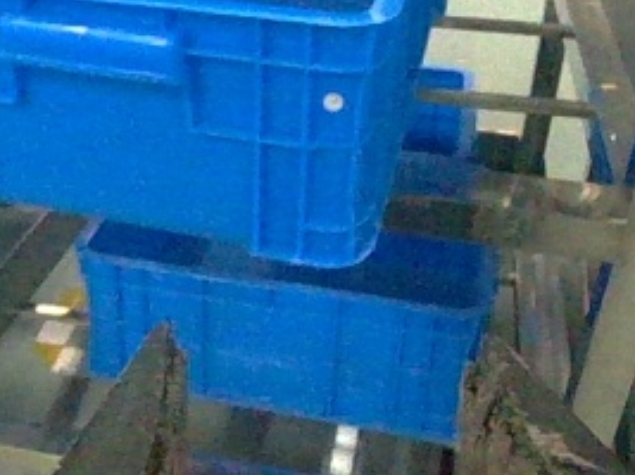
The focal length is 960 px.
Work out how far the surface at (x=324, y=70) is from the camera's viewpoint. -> Around 50.4 centimeters.
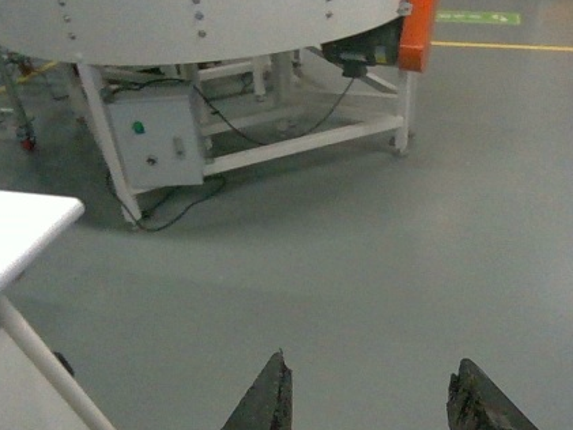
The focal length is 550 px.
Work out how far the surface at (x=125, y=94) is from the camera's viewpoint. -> Around 179.5 centimeters.
